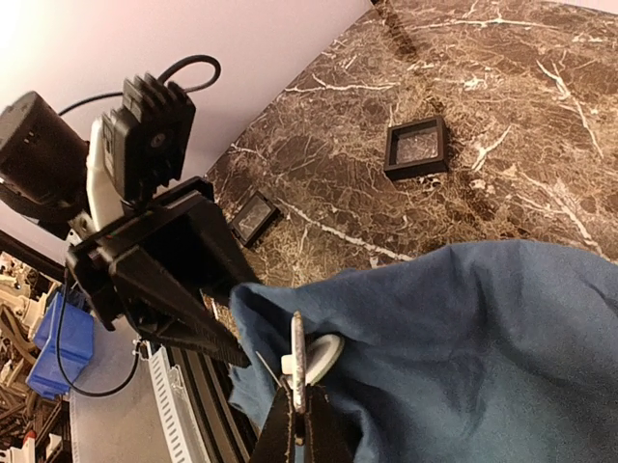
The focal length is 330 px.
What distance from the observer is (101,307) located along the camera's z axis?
163mm

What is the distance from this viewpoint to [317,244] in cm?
38.0

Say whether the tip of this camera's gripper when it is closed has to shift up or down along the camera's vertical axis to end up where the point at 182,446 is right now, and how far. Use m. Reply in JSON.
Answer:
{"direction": "down", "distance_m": 0.218}

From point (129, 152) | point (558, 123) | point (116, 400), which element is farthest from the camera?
point (116, 400)

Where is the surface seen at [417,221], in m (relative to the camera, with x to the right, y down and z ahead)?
(0.116, -0.011, 0.313)

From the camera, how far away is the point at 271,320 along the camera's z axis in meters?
0.161

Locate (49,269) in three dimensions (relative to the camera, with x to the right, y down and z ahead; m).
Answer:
(-0.591, 0.088, 0.623)

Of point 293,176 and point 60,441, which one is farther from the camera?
point 60,441

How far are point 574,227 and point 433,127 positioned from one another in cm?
19.1

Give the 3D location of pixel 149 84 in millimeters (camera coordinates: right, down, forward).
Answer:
(-60, -59, 114)

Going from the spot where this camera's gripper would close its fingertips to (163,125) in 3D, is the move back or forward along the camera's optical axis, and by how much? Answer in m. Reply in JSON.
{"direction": "forward", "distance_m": 0.032}

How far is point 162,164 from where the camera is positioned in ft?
0.487

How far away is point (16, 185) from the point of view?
0.506ft

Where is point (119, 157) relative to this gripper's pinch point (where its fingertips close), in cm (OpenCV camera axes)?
(-7.9, -8.4, 3.2)

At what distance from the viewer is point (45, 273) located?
2.035ft

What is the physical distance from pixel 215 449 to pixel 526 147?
0.463m

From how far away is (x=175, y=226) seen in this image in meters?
0.161

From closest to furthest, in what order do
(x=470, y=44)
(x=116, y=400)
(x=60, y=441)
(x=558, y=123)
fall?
(x=558, y=123) → (x=470, y=44) → (x=116, y=400) → (x=60, y=441)

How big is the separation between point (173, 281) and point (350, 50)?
0.586 metres

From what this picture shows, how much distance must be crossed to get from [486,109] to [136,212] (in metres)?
0.363

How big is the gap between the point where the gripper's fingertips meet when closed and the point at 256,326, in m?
0.066

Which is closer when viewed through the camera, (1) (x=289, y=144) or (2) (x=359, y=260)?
(2) (x=359, y=260)

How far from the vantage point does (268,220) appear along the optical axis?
17.61 inches

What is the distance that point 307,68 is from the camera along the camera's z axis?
2.100ft

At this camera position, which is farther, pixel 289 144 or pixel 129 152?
pixel 289 144

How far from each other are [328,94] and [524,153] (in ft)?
1.162

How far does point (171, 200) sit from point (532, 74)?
40.8 cm
